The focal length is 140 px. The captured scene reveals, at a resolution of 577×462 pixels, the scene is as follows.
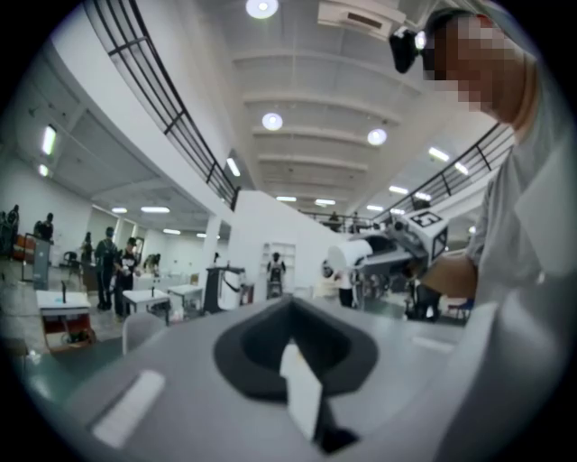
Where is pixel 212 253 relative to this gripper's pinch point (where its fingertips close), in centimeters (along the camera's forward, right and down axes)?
(293.7, -189.1, 47.8)

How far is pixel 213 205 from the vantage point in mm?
2985

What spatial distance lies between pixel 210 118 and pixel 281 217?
3355 mm

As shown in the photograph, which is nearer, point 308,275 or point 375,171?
point 308,275

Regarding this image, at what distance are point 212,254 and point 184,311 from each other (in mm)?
1476

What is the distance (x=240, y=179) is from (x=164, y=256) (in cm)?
588.3

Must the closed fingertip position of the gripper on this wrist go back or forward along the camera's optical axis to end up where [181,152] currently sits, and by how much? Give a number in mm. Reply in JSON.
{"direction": "forward", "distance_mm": 1816}

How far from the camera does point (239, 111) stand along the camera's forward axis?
332.4cm

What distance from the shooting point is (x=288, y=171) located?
676.5cm

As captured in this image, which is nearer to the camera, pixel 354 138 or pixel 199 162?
pixel 199 162

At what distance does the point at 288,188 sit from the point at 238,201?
4.43 meters

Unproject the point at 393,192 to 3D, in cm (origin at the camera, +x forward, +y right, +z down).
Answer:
(651.2, 596.2, -222.4)

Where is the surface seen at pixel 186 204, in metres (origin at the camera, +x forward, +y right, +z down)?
(3.180, -2.835, -0.746)

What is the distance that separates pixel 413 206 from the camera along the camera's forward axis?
3570mm

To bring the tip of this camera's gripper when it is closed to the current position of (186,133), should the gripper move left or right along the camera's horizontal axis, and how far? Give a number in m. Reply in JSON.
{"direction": "left", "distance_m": 1.966}

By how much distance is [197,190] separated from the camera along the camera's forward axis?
2359mm

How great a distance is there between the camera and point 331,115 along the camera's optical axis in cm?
387.6

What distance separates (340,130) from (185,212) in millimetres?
6370

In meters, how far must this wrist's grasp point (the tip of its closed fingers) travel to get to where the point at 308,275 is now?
3.81

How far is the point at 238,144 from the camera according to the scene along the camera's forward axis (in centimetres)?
388.0

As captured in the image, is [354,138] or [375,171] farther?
[375,171]

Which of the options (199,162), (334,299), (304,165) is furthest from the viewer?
(304,165)

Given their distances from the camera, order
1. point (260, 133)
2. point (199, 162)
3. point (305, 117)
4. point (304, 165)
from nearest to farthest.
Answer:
point (199, 162) → point (305, 117) → point (260, 133) → point (304, 165)

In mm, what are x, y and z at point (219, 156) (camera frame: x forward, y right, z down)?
(3364, -2002, -2154)

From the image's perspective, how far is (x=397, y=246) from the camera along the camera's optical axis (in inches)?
7.76

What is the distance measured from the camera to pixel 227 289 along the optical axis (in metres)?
2.43

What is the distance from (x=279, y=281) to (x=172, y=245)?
6650mm
